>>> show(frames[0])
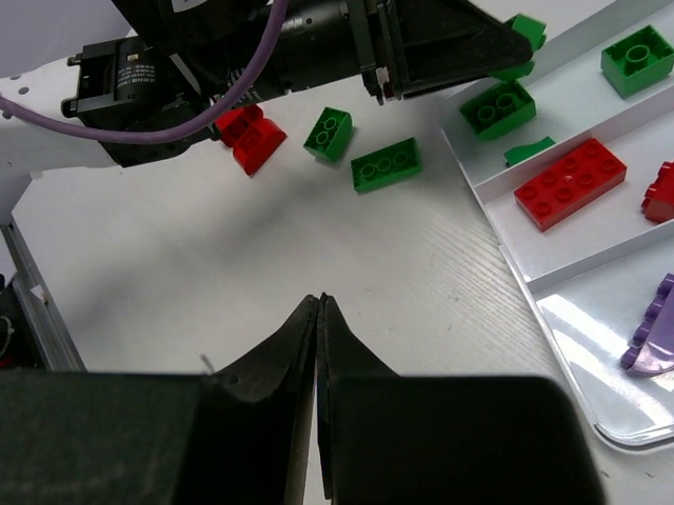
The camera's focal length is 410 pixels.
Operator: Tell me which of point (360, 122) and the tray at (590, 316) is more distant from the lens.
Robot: Point (360, 122)
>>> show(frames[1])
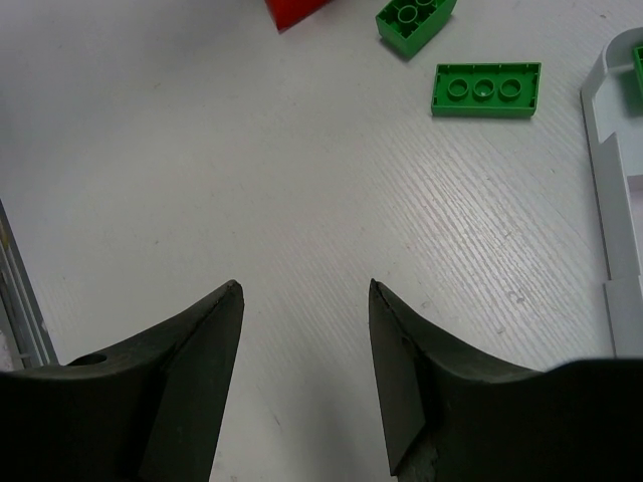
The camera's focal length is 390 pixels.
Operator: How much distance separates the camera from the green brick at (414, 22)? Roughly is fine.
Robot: ~27 centimetres
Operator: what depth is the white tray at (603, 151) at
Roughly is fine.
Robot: ~22 centimetres
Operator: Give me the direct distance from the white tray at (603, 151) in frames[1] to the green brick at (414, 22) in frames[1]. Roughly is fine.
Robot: ~15 centimetres
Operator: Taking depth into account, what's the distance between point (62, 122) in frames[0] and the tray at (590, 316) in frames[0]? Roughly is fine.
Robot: ~37 centimetres
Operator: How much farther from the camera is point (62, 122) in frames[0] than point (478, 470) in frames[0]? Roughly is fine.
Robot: ~23 centimetres
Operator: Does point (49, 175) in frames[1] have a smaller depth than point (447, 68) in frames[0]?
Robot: No
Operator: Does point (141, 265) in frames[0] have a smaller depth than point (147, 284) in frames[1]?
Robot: No
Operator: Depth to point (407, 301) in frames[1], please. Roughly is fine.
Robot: ~26 centimetres
